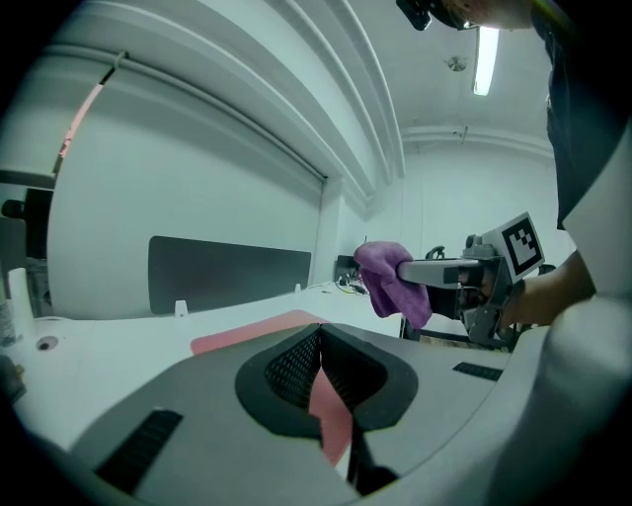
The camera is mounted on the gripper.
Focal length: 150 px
The distance from the camera to the spot at pixel [424, 246] exceeds that to the spot at pixel [188, 265] by 144.2 cm.
Seen from the camera, the spot at pixel [393, 232] lies at a depth of 204.4 cm.
The camera is separated from the spot at pixel [253, 315] by 49.7 cm.
Looking at the spot at pixel [201, 301] and the spot at pixel [289, 293], what sits nearer the lens is the spot at pixel [201, 301].
Measured point to point, the spot at pixel [289, 293] and the spot at pixel [424, 246] are 194.3 cm apart.
Measured from the camera, the spot at pixel [280, 206] is 102.5 cm away.
